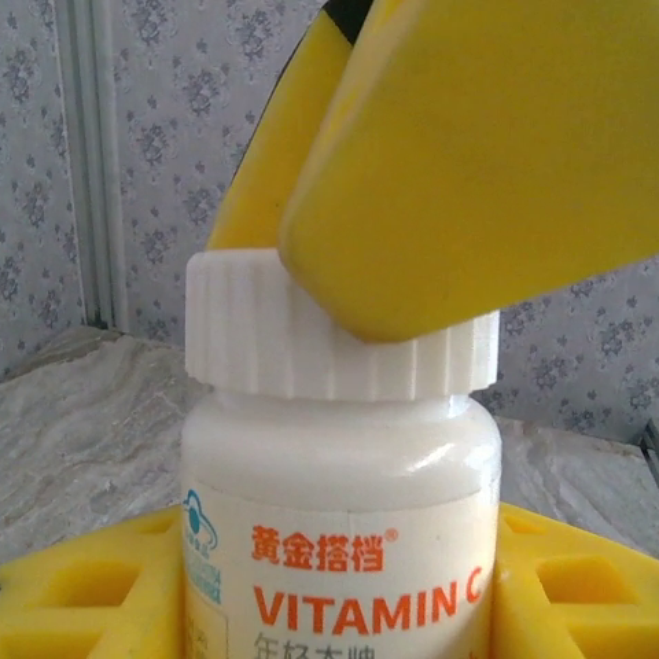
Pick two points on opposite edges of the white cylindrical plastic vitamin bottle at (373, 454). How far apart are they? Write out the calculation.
Actual size ≈ 4.1 cm
Edges: (181, 454), (500, 454)
Apparent size = 500 - 181 = 319 px
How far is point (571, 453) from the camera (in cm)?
59.0
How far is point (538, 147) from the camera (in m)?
0.041
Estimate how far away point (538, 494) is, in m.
0.529
